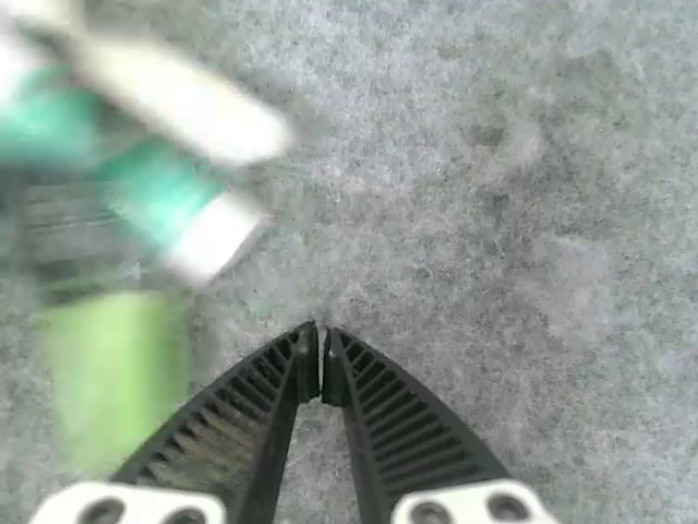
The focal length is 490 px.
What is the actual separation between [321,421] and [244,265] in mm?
47

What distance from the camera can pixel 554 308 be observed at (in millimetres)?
144

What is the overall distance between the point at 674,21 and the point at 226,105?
0.143 metres

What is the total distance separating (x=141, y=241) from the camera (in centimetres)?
13.3

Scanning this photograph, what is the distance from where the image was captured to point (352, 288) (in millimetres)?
138

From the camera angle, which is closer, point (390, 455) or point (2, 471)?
point (390, 455)

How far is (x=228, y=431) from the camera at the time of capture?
0.298 feet

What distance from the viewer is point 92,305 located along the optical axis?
130mm

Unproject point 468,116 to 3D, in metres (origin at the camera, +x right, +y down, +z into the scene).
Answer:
(0.032, -0.043, 0.147)

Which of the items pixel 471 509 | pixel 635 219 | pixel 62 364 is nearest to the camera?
pixel 471 509

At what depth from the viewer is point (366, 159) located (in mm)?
143

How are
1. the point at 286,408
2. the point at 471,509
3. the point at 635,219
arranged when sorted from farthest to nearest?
the point at 635,219, the point at 286,408, the point at 471,509

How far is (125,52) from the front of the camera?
13.7 centimetres

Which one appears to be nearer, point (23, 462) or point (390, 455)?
point (390, 455)

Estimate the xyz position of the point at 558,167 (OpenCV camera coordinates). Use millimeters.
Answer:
(60, -28, 148)

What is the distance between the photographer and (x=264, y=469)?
8.7 centimetres

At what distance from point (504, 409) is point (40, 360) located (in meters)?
0.125

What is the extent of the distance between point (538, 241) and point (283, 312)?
77mm

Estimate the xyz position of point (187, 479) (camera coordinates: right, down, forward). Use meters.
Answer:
(-0.028, 0.035, 0.080)

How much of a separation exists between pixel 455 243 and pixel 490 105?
0.143ft

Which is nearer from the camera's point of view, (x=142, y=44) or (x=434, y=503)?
(x=434, y=503)

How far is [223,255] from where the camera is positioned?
135 mm

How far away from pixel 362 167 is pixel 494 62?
0.052 metres
